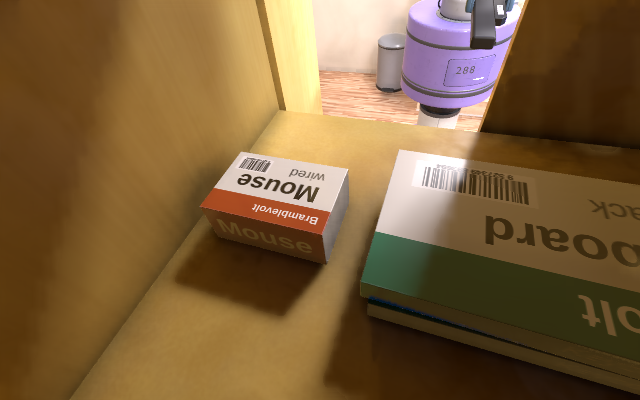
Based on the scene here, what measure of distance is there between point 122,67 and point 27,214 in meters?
0.12

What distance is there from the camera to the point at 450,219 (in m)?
0.24

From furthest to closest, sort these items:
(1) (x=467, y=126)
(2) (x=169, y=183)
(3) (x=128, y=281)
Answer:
(1) (x=467, y=126), (2) (x=169, y=183), (3) (x=128, y=281)

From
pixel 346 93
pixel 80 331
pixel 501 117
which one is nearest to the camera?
pixel 80 331

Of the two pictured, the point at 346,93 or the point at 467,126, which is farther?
the point at 346,93

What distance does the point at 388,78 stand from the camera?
235.2 cm

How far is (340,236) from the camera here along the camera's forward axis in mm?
298

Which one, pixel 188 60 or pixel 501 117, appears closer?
pixel 188 60

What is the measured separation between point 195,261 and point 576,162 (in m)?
0.42

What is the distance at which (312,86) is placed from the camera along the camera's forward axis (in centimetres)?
67.7

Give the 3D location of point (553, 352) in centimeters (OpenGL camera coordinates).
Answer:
(15.0, -9.8, -19.1)

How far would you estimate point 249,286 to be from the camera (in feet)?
0.89

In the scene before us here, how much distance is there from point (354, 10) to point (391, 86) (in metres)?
0.65

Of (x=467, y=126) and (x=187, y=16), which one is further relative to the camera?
(x=467, y=126)

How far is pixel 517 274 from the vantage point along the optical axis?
205 millimetres

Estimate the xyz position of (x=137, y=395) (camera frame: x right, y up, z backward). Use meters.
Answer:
(-0.136, -0.146, -0.222)

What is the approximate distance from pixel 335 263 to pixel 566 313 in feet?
0.55

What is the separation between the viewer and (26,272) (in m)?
0.18

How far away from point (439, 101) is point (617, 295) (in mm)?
983

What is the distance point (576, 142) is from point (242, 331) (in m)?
0.43

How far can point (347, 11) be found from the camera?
2365 mm

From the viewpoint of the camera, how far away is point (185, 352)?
0.24m

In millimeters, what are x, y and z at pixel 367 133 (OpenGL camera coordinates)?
(64, 90, -403)
